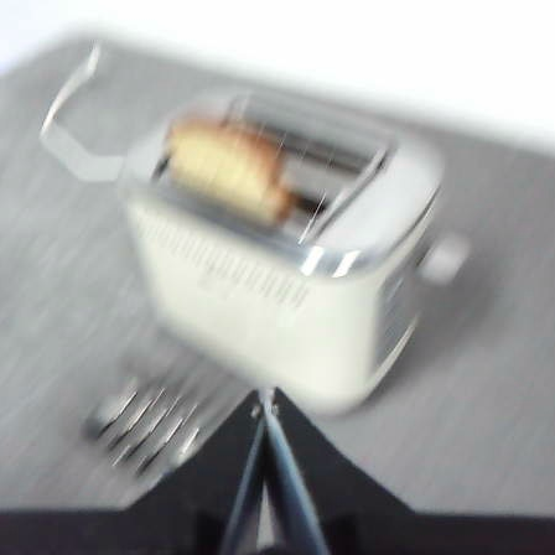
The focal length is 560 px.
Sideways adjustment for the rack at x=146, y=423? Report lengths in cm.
Maybe 10.9 centimeters to the left.
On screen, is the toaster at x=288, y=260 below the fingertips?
No.
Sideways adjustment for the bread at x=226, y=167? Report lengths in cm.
Maybe 3.0 centimeters to the left.
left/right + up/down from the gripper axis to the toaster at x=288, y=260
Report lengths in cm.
Move the gripper 1.5 centimeters to the right and 4.5 centimeters down.
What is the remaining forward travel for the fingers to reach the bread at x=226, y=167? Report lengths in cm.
31.1 centimeters along the approach axis.
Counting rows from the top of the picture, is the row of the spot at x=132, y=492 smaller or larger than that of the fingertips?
The row number is larger for the spot at x=132, y=492.
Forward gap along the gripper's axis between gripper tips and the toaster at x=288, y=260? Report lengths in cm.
Estimated 26.3 centimeters.
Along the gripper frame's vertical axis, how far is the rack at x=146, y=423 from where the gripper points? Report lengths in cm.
For the arm to point straight at the rack at x=146, y=423, its up/down shift in gripper coordinates is 21.9 centimeters down.
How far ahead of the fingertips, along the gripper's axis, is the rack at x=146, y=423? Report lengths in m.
Roughly 0.327 meters.
